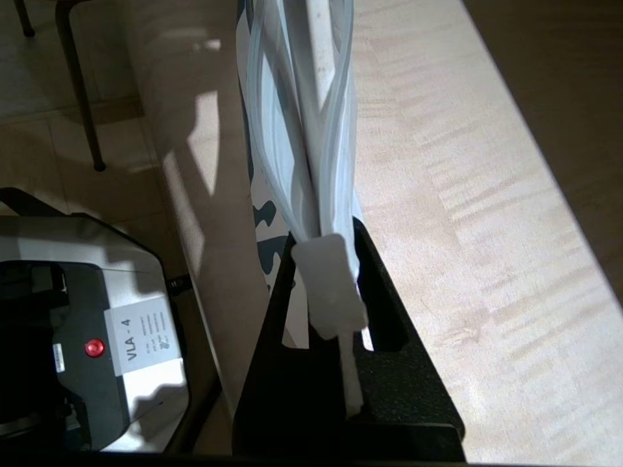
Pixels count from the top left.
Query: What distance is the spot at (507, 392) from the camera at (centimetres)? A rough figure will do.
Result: 21
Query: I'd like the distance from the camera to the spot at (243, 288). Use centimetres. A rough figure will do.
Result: 20
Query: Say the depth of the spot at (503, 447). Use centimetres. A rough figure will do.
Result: 20
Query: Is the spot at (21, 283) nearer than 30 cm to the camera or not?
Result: No.
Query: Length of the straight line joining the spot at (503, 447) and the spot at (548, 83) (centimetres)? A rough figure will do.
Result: 23
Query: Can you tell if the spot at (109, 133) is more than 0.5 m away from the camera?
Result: Yes.
